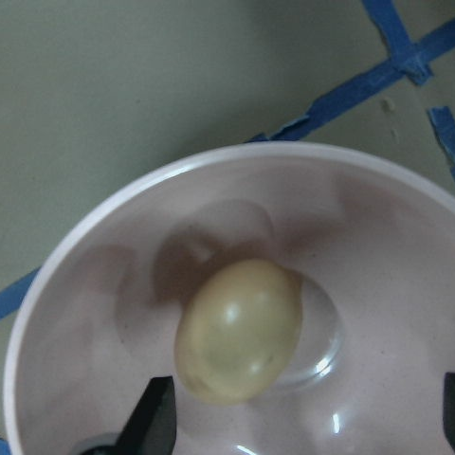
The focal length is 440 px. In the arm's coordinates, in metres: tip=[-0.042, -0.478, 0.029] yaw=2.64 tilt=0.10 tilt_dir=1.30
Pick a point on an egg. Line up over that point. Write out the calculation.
Egg: at (238, 330)
Going straight down, the gripper lands at: (300, 356)
Error right in the image ≈ -0.024 m
Error up in the image ≈ 0.022 m
Image right, in the arm's axes = (cos(yaw), sin(yaw)) = (cos(2.64), sin(2.64)) = (-0.877, 0.481)
Image up, in the arm's axes = (-sin(yaw), cos(yaw)) = (-0.481, -0.877)
Move = error right * image right + error up * image up = -0.024 * (-0.877, 0.481) + 0.022 * (-0.481, -0.877) = (0.010, -0.031) m
Target = tip + move = (-0.042, -0.478) + (0.010, -0.031) = (-0.032, -0.509) m
Distance to move = sqrt(0.010^2 + (-0.031)^2) = 0.033 m
Lined up before moving (within 0.02 m)? 0.033 >= 0.02, so no
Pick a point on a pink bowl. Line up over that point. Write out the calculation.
Pink bowl: at (421, 190)
Going straight down, the gripper lands at: (300, 356)
Error right in the image ≈ 0.040 m
Error up in the image ≈ 0.071 m
Image right, in the arm's axes = (cos(yaw), sin(yaw)) = (cos(2.64), sin(2.64)) = (-0.877, 0.481)
Image up, in the arm's axes = (-sin(yaw), cos(yaw)) = (-0.481, -0.877)
Move = error right * image right + error up * image up = 0.040 * (-0.877, 0.481) + 0.071 * (-0.481, -0.877) = (-0.069, -0.043) m
Target = tip + move = (-0.042, -0.478) + (-0.069, -0.043) = (-0.111, -0.521) m
Distance to move = sqrt((-0.069)^2 + (-0.043)^2) = 0.081 m
Lined up before moving (within 0.02 m)? 0.081 >= 0.02, so no
